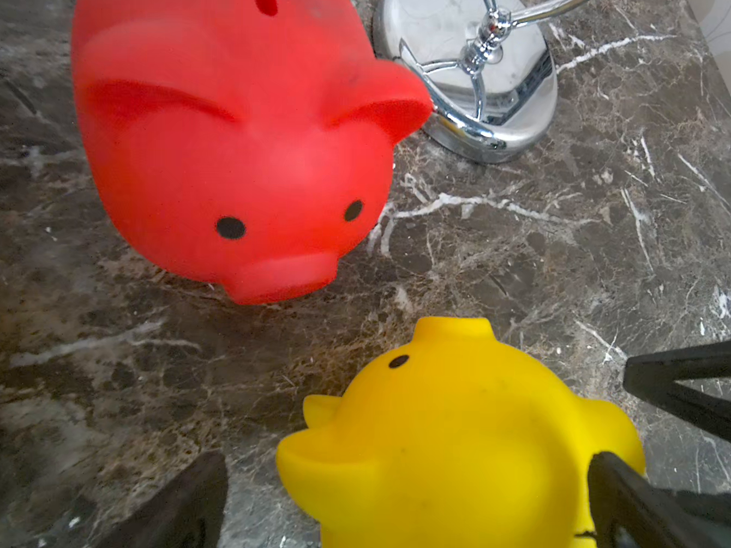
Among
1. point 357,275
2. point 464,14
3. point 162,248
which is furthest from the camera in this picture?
point 464,14

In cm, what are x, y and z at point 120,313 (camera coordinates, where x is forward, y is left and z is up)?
(16.3, 9.9, -1.5)

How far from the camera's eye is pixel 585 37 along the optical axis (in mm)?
328

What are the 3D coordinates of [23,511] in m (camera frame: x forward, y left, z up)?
(0.141, 0.116, -0.076)

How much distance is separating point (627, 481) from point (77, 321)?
0.191 metres

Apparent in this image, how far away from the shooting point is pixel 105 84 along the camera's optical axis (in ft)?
0.246

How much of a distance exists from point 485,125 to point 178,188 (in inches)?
7.64

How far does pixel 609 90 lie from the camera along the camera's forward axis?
1.055 ft

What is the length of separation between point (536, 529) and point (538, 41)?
301 mm

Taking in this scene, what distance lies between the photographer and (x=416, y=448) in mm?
100

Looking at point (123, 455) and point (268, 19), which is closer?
point (268, 19)

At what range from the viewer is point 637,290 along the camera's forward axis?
0.270 metres

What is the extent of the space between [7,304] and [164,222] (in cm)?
9.5

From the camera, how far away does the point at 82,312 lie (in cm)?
15.9

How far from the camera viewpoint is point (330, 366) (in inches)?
7.23

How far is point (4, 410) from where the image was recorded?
5.74 inches

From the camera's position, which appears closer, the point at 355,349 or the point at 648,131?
the point at 355,349

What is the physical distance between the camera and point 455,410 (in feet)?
0.337

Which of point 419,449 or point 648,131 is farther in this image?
point 648,131

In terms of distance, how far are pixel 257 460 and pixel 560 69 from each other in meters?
0.357

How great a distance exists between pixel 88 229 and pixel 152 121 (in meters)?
0.101

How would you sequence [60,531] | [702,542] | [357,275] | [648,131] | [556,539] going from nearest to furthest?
[702,542] < [556,539] < [60,531] < [357,275] < [648,131]

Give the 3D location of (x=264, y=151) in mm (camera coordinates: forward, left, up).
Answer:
(96, 25, 29)
